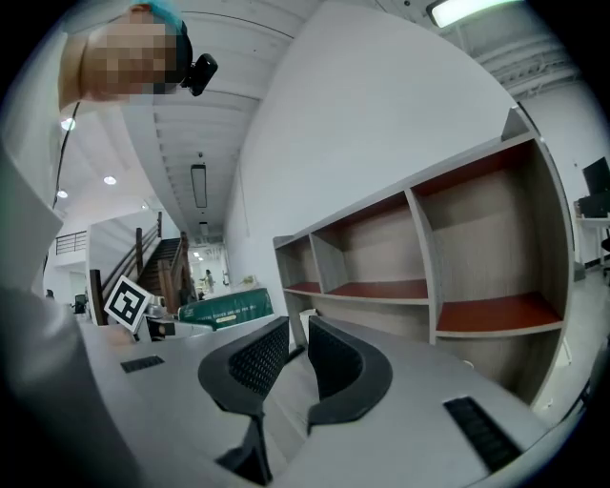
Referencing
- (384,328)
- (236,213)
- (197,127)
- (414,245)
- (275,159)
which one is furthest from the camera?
(236,213)

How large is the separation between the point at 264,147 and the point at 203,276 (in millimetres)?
4479

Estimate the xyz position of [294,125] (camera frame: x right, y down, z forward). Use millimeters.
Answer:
(-55, -668, 679)

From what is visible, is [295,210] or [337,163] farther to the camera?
[295,210]

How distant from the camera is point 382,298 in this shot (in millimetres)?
286

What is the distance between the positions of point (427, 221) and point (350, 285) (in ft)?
1.027

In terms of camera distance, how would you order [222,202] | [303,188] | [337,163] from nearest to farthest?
1. [337,163]
2. [303,188]
3. [222,202]

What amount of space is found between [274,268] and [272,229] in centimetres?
30.2

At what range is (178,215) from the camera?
2661 mm

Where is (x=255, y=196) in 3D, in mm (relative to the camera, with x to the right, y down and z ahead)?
(-459, -440, 1281)

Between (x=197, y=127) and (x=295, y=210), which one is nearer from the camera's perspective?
(x=295, y=210)

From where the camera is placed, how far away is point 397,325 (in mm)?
370

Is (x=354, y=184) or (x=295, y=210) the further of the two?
(x=295, y=210)

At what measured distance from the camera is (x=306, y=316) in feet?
2.134

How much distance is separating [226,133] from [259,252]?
1542 mm

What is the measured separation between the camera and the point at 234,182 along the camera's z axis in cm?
205.5

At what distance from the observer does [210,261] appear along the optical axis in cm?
413.5

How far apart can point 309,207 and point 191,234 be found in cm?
475.6

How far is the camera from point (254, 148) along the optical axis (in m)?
1.242

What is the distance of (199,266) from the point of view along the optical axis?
12.964 feet

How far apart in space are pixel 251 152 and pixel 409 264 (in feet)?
5.426

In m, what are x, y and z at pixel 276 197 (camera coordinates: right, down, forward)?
(-0.187, -0.307, 0.930)

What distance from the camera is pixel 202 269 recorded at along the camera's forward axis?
156.34 inches
